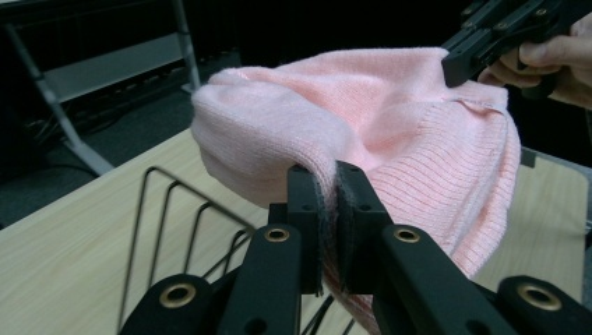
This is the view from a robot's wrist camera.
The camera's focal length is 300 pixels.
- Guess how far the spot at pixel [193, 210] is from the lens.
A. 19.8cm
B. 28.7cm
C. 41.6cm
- C
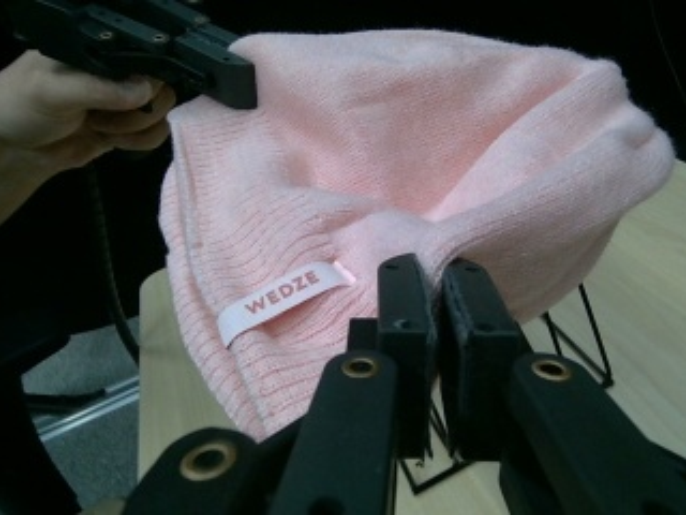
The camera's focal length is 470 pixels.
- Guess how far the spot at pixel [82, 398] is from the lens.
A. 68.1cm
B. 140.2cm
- B
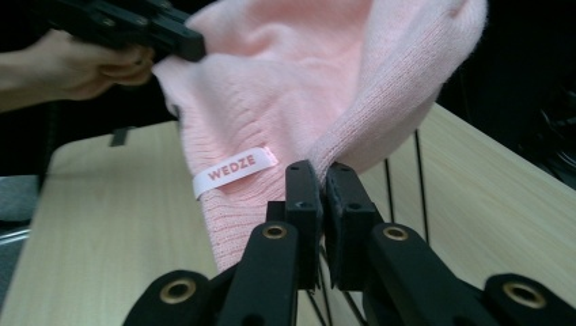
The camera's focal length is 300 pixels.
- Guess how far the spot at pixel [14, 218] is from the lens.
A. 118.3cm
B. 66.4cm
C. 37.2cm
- A
